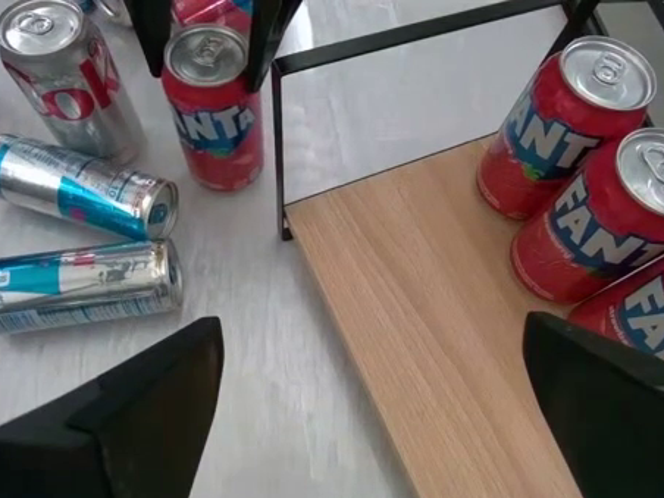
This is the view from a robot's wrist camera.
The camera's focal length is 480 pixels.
- If the gripper's shell got scuffed by the red Fanta can at (215, 103), which side, right or left in the camera's view, would the scuff least likely be on?
= right
- If the silver can at (58, 60) and the red Fanta can at (215, 103) were both pushed rightward across the camera's view, which of the silver can at (58, 60) or the red Fanta can at (215, 103) would be in the lead?
= the red Fanta can
